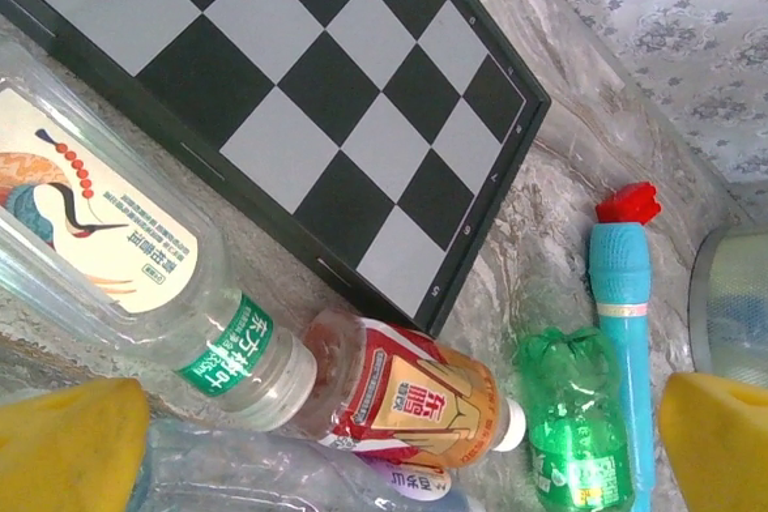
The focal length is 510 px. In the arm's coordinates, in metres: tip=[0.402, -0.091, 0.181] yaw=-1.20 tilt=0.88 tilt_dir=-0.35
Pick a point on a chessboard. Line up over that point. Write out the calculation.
Chessboard: at (315, 54)
Spot straight below the gripper: (199, 353)
Gap right in the picture: about 0.045 m
Gap up in the picture: about 0.129 m
Picture right, in the arm's axes = (cos(yaw), sin(yaw)) = (cos(-1.20), sin(-1.20)) = (0.362, -0.932)
Picture up, in the arm's axes = (-sin(yaw), cos(yaw)) = (0.932, 0.362)
Move = gap right * picture right + gap up * picture up = 0.045 * (0.362, -0.932) + 0.129 * (0.932, 0.362) = (0.137, 0.005) m
Goal = tip + move = (0.402, -0.091) + (0.137, 0.005) = (0.539, -0.086) m
Length of the move = sqrt(0.137^2 + 0.005^2) = 0.137 m
Lined up before moving (within 0.02 m)? 0.137 >= 0.02, so no
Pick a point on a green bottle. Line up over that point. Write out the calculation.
Green bottle: at (567, 371)
Spot straight below the gripper: (199, 353)
Gap right in the picture: about 0.222 m
Gap up in the picture: about -0.025 m
Picture right, in the arm's axes = (cos(yaw), sin(yaw)) = (cos(-1.20), sin(-1.20)) = (0.362, -0.932)
Picture up, in the arm's axes = (-sin(yaw), cos(yaw)) = (0.932, 0.362)
Move = gap right * picture right + gap up * picture up = 0.222 * (0.362, -0.932) + (-0.025) * (0.932, 0.362) = (0.057, -0.216) m
Goal = tip + move = (0.402, -0.091) + (0.057, -0.216) = (0.459, -0.307) m
Length of the move = sqrt(0.057^2 + (-0.216)^2) = 0.223 m
Lined up before moving (within 0.02 m)? 0.223 >= 0.02, so no
